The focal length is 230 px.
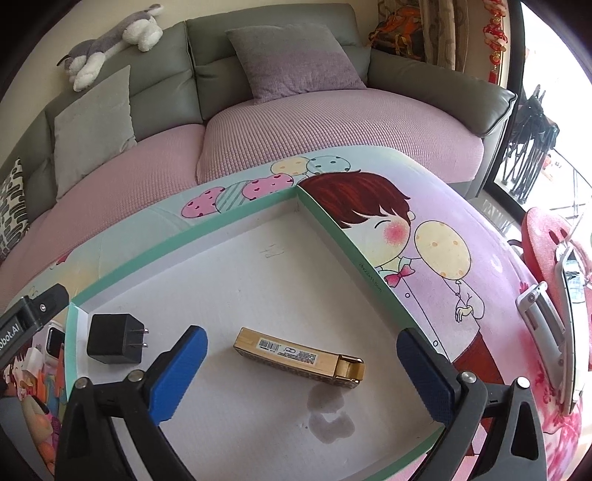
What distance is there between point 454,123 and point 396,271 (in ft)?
2.072

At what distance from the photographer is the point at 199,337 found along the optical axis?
0.100m

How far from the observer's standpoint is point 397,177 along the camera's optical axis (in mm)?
255

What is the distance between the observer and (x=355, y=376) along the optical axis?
11.7 centimetres

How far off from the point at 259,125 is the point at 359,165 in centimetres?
27.7

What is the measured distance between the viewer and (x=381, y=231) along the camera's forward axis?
202mm

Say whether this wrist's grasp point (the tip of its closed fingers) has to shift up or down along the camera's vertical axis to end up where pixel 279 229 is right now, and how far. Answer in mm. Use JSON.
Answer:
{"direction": "up", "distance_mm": 67}

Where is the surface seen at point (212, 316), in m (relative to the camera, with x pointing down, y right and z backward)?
(0.045, -0.070, -0.170)

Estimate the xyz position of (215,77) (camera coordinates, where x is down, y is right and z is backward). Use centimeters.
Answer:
(-67.3, -31.1, -58.7)

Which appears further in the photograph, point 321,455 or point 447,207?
point 447,207

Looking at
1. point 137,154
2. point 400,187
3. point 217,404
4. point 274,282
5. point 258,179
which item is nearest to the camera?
point 217,404

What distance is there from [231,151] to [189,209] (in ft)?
0.622

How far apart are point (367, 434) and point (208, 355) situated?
126 millimetres

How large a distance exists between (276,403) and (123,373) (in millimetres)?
142

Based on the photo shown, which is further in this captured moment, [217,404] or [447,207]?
[447,207]

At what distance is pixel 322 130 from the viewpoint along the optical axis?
1.279 ft

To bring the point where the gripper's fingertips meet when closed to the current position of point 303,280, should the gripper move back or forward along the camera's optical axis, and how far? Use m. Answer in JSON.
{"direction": "forward", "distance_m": 0.054}

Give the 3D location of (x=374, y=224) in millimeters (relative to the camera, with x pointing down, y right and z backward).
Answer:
(-35, 71, -208)

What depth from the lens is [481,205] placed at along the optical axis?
40.97 inches

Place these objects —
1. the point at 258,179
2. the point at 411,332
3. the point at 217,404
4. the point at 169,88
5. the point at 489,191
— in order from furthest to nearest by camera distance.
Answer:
the point at 489,191 > the point at 169,88 > the point at 258,179 > the point at 217,404 > the point at 411,332

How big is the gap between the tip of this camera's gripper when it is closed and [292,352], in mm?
19

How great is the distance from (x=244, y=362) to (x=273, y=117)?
499mm

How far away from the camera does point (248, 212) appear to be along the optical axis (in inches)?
8.23

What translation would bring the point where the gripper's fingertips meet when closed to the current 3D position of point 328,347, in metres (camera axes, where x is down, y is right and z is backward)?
(0.023, 0.018, -0.020)

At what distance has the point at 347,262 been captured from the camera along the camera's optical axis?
178mm

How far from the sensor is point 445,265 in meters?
0.170
